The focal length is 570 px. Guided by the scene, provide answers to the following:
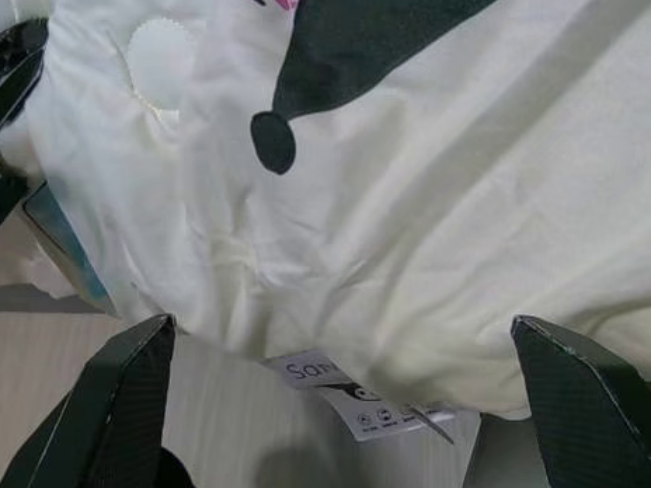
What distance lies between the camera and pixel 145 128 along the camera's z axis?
0.220 m

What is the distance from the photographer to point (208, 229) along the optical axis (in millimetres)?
204

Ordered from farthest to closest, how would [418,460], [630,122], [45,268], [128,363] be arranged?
[418,460], [45,268], [630,122], [128,363]

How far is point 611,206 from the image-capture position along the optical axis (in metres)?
0.125

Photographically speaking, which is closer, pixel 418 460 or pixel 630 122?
pixel 630 122

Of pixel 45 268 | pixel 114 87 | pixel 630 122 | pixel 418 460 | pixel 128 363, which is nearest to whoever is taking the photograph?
pixel 128 363

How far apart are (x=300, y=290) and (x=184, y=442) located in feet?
2.024

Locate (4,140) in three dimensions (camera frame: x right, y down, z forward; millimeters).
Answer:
(-152, -49, 263)

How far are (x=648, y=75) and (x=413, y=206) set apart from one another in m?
0.056

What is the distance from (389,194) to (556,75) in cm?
4.6

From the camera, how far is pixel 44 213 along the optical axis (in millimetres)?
280

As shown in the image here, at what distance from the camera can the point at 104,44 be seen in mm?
230

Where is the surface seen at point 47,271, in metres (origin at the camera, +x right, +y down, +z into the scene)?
(-0.151, 0.015, 0.300)

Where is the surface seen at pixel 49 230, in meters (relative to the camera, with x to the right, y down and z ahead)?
(-0.140, -0.007, 0.283)

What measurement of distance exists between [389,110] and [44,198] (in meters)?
0.204

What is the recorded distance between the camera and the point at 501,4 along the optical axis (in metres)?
0.135

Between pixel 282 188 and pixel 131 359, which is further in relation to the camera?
pixel 282 188

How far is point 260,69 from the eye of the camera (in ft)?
0.536

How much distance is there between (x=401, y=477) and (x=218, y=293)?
1.451ft

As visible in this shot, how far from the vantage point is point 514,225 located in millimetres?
135

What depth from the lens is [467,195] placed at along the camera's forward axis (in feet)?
0.464

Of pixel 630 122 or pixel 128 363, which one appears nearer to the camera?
pixel 128 363

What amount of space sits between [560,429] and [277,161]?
10.3 centimetres
